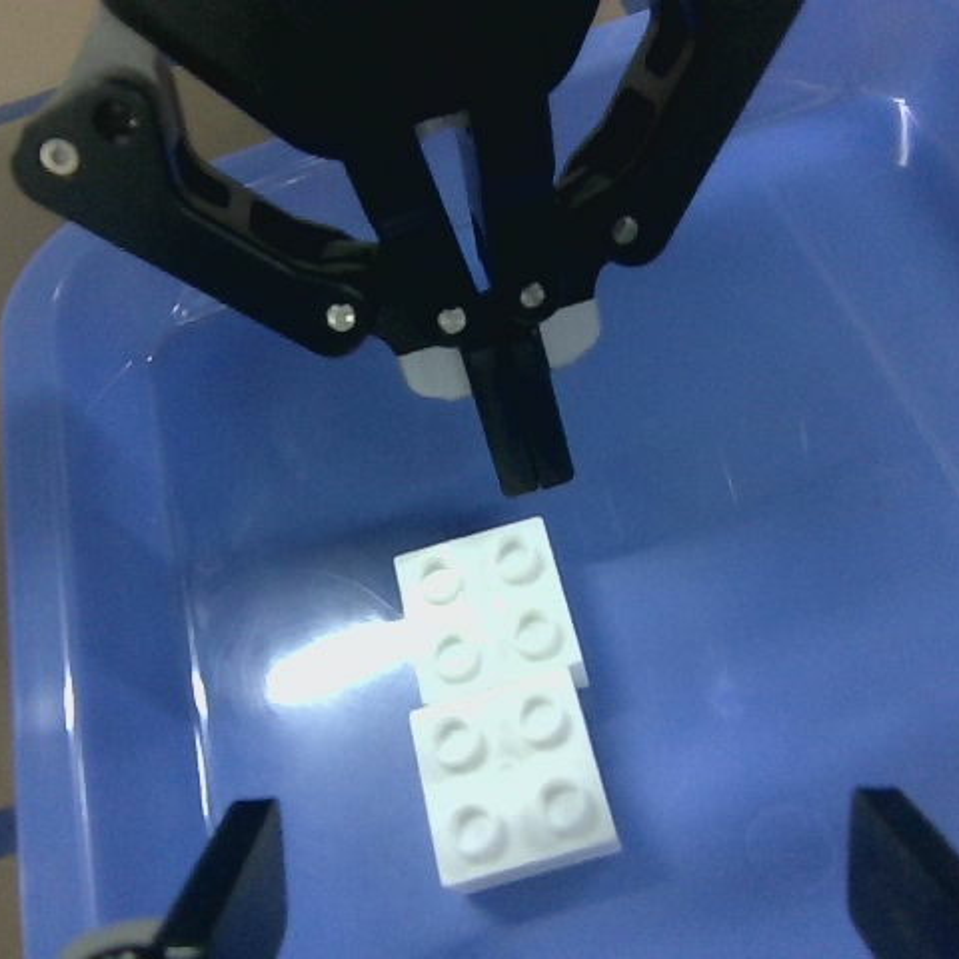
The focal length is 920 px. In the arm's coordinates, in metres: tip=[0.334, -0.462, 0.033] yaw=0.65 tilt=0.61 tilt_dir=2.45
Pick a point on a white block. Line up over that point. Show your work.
White block: pixel (512, 784)
Spot straight below the gripper: (564, 822)
Gap right in the picture ≈ -0.010 m
Gap up in the picture ≈ 0.007 m
Picture right, in the arm's axes = (cos(yaw), sin(yaw)) = (cos(0.65), sin(0.65)) = (0.796, 0.605)
Picture up, in the arm's axes = (-sin(yaw), cos(yaw)) = (-0.605, 0.796)
Move = gap right * picture right + gap up * picture up = -0.010 * (0.796, 0.605) + 0.007 * (-0.605, 0.796) = (-0.012, 0.000) m
New position = tip + move = (0.334, -0.462) + (-0.012, 0.000) = (0.322, -0.462) m
Length of the move = sqrt((-0.012)^2 + 0.000^2) = 0.012 m
Lined up before moving (within 0.02 m)? 0.012 < 0.02, so yes
